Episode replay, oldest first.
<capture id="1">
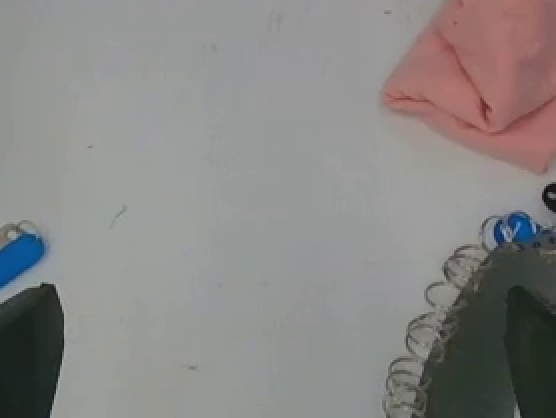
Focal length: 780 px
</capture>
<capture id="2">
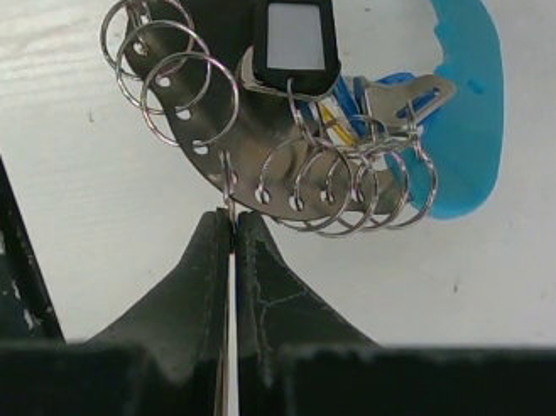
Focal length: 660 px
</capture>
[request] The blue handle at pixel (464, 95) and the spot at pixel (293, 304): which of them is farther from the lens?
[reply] From the camera's viewpoint, the farther of the blue handle at pixel (464, 95) and the spot at pixel (293, 304) is the blue handle at pixel (464, 95).
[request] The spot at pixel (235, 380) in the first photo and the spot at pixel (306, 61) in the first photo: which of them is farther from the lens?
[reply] Seen from the camera, of the spot at pixel (235, 380) in the first photo and the spot at pixel (306, 61) in the first photo the further one is the spot at pixel (306, 61) in the first photo.
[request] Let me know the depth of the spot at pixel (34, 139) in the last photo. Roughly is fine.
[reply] The estimated depth of the spot at pixel (34, 139) in the last photo from the camera is 11 inches.
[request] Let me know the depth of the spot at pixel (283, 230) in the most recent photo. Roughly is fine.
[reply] The range from the camera to the spot at pixel (283, 230) in the most recent photo is 13 inches.
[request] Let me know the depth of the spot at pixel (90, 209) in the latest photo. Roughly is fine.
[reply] Along the camera's viewing axis, the spot at pixel (90, 209) in the latest photo is 12 inches out.
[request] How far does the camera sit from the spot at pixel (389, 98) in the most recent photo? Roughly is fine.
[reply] By my estimate, the spot at pixel (389, 98) in the most recent photo is 7 inches from the camera.
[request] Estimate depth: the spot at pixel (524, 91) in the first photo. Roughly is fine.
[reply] The distance between the camera and the spot at pixel (524, 91) in the first photo comes out to 18 inches.
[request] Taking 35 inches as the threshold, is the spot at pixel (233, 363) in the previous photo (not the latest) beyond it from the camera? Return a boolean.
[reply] false
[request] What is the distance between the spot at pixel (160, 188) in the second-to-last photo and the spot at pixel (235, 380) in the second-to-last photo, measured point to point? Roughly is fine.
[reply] The actual distance between the spot at pixel (160, 188) in the second-to-last photo and the spot at pixel (235, 380) in the second-to-last photo is close to 5 inches.
